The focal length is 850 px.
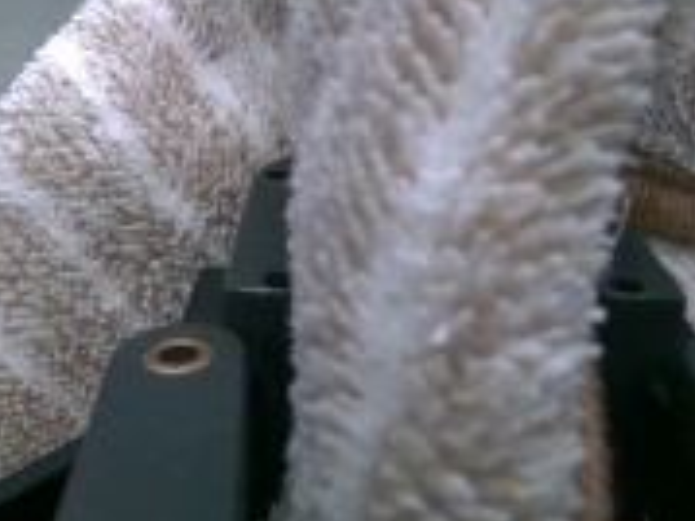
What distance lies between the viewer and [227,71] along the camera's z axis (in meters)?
0.107

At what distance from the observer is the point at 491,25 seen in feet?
0.202

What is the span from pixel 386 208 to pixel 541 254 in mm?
13

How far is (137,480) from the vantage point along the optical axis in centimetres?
6.2

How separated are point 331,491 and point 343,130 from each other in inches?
1.16

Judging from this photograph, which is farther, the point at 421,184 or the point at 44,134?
the point at 44,134

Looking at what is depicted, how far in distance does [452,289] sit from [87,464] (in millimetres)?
30

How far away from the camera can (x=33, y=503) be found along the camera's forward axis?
0.073 metres

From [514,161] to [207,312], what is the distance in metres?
0.041

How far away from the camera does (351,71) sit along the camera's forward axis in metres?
0.071

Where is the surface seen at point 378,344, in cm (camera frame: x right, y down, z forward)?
(0.2, 0.6, 6.5)

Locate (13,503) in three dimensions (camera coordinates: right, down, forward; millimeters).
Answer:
(-28, 20, 71)

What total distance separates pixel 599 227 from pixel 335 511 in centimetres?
3.0

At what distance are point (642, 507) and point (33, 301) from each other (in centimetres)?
7.4

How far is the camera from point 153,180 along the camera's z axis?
4.15 inches

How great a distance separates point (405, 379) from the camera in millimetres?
62

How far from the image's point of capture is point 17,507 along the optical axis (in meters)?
0.072

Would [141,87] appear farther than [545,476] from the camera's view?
Yes

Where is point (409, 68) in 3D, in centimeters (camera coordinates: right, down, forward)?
(0.5, -1.5, 6.5)

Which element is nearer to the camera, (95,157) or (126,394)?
(126,394)

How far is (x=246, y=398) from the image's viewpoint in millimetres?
72
